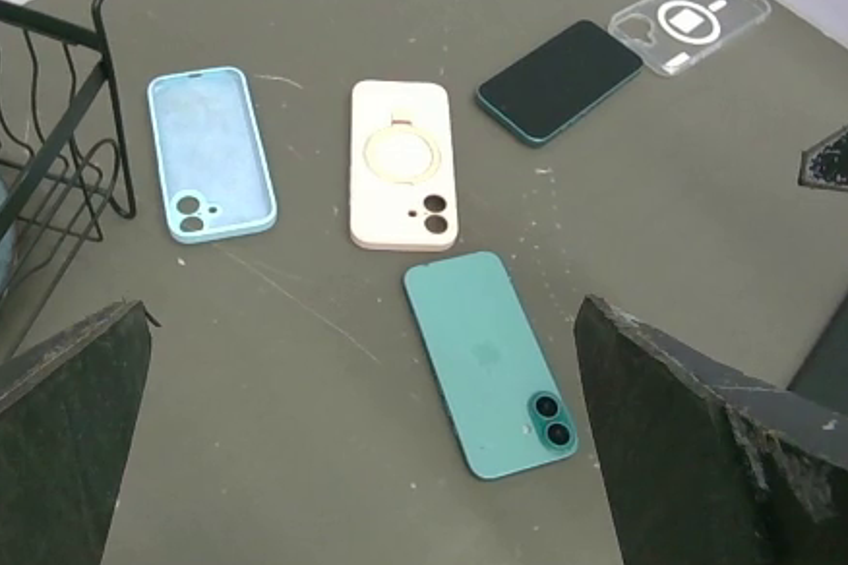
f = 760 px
In a horizontally flipped, selfie-style version of this photo, is the light blue rectangular silicone case @ (210,144) on the right or left?
Answer: Right.
Would the light blue rectangular silicone case @ (210,144) be right of centre in a horizontally flipped copy of this image?
Answer: Yes.
Swiping the teal phone @ (510,415) toward the gripper: right or left, from the camera's view?
Answer: Left.
